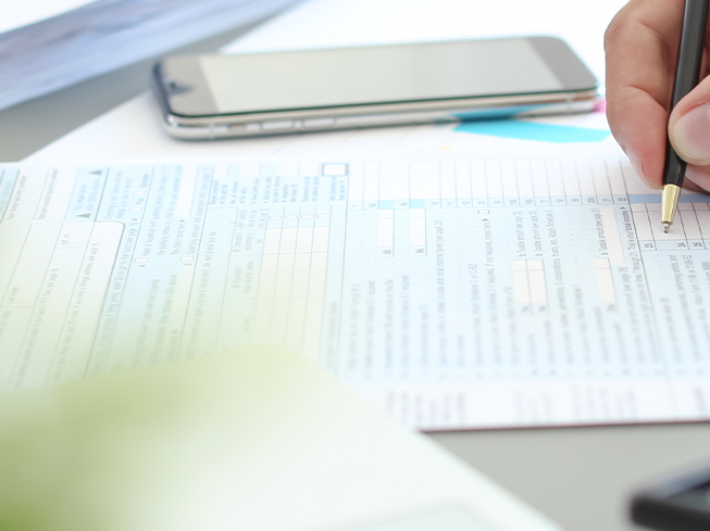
Q1. Which is the far one, the tax form at column 424, row 283 or the phone screen at column 373, row 74?
A. the phone screen
B. the tax form
A1. A

Q2. The spot at column 660, row 408 is it farther from camera than the spot at column 55, row 70?
A. Yes
B. No
A2. B

Q3. Which is nearer in depth, the spot at column 697, row 137 or the smartphone at column 371, row 87?
A. the spot at column 697, row 137
B. the smartphone at column 371, row 87
A3. A

Q4. Distance of the spot at column 0, row 450 from the lens?
A. 65 millimetres
B. 209 millimetres
C. 96 millimetres
D. 142 millimetres
A4. D

Q5. How far do you reckon the smartphone at column 371, row 87 is from the phone screen at column 373, row 74?
A5. 14 millimetres

